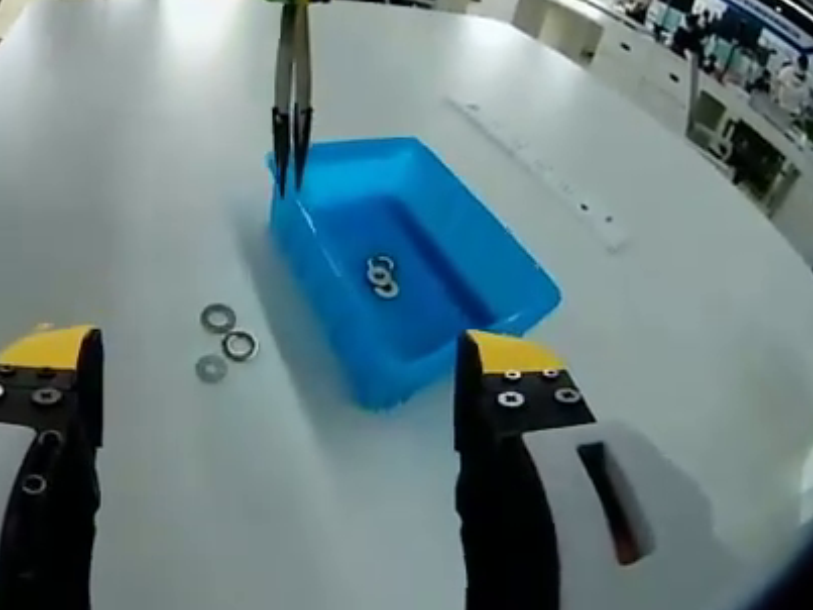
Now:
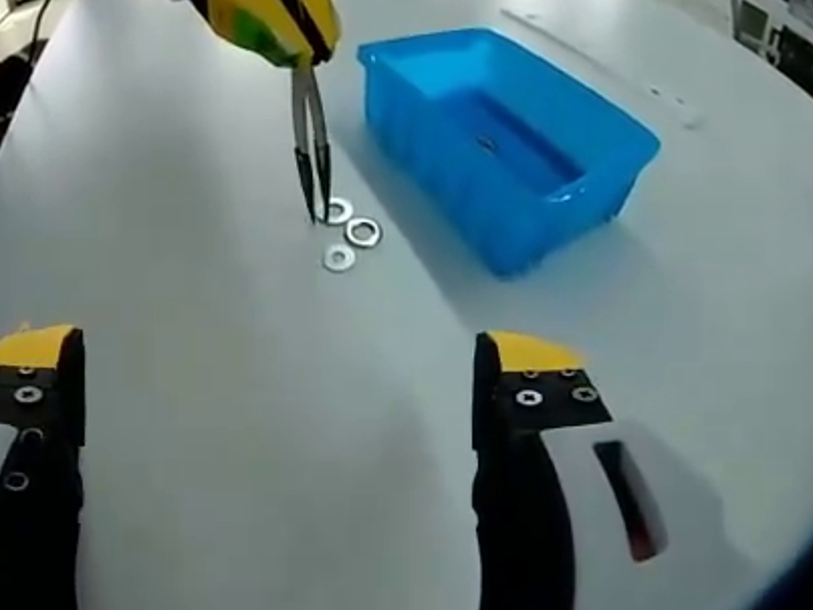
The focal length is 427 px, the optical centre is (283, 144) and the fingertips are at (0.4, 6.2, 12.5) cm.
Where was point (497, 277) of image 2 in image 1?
[366, 410]
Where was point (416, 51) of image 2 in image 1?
[331, 159]
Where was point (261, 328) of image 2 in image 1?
[132, 423]
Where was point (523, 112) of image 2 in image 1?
[433, 229]
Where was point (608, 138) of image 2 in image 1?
[510, 280]
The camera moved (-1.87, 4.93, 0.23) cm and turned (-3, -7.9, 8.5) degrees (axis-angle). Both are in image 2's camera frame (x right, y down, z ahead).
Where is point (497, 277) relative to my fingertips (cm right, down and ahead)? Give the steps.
Same point in image 1: (366, 410)
Lens distortion: too large to triangulate
Depth by eye ~ 17.8 cm
Right of the camera ~ 10.2 cm
Down from the camera ~ 6.3 cm
From the fingertips = (right, down, depth) - fingertips = (10.2, 6.3, 17.8) - (0.4, 6.2, 12.5) = (9.8, 0.1, 5.3) cm
Between the fingers? no
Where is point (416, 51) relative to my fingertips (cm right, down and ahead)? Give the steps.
Same point in image 1: (331, 159)
Lens distortion: small
With the camera's turn undone = (331, 159) rotated by (3, 7.9, -8.5) degrees = (392, 125)
Shift in y = 125 - 51 = 74 px
Pixels from centre = 125 - 144 = -19 px
Depth = (focal length * move down - pixels from centre * move ahead) / shift = (427 * 4.93 - (-19) * 0.23) / 74 = (2105.11 - (-4.37)) / 74 = 2109.48 / 74 = 28.5 cm
Right of the camera ~ 9.4 cm
Down from the camera ~ -6.5 cm
From the fingertips = (right, down, depth) - fingertips = (9.4, -6.5, 28.5) - (0.4, 6.2, 12.5) = (9.0, -12.7, 16.0) cm
Between the fingers? no
